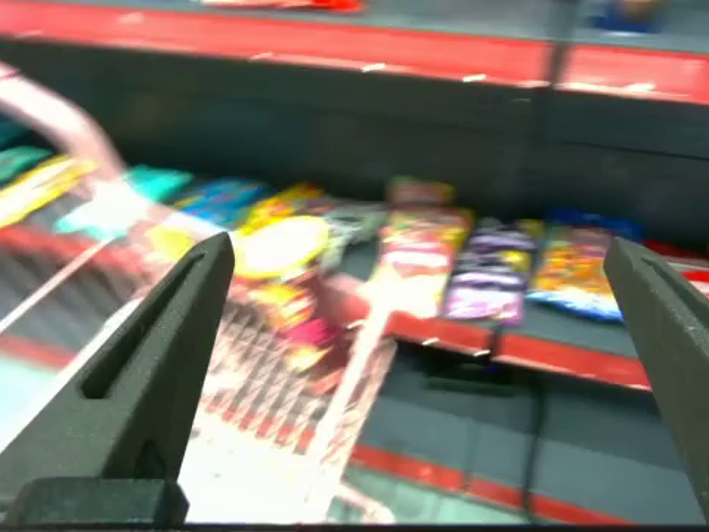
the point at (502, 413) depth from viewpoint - 40.6 inches.
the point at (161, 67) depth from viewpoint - 37.9 inches.
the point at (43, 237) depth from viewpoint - 36.8 inches.
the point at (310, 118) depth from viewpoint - 36.6 inches.
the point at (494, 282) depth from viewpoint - 29.8 inches.
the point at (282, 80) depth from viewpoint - 35.2 inches.
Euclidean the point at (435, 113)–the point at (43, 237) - 30.0 inches.
